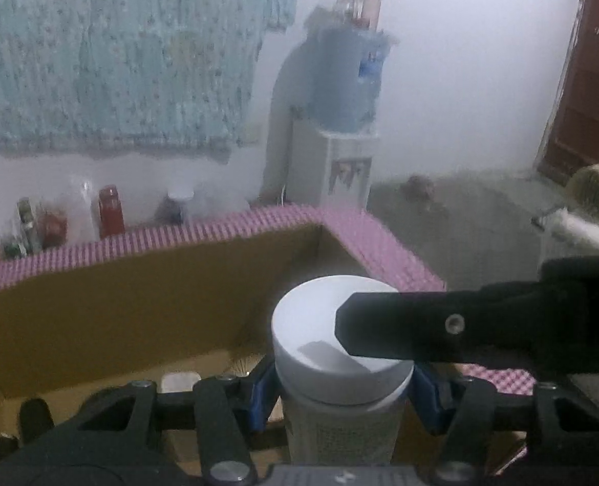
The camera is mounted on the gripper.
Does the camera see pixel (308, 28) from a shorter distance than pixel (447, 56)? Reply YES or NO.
YES
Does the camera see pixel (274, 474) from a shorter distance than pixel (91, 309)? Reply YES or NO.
YES
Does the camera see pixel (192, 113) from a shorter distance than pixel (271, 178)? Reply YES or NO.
YES
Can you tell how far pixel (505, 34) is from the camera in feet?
5.7
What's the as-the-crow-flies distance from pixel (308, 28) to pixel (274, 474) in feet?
5.0
